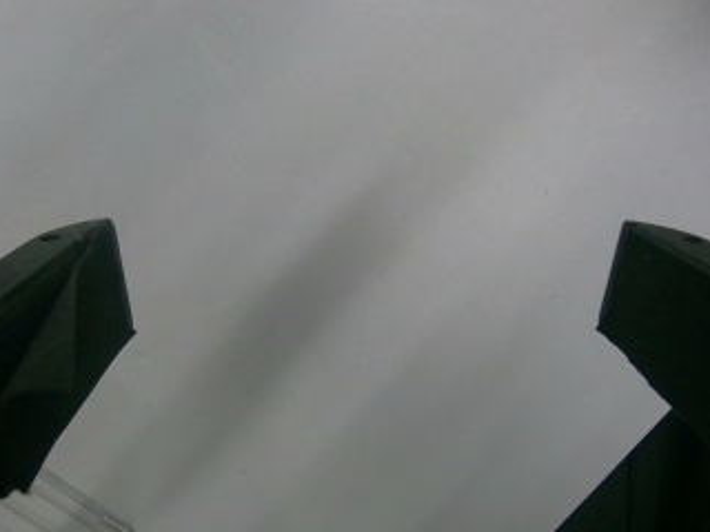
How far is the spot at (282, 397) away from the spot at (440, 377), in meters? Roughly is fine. Just about 0.06 meters.
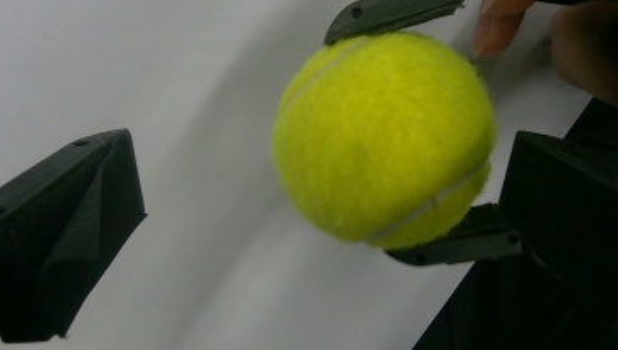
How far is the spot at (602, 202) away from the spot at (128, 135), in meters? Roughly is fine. Just about 0.10 meters.
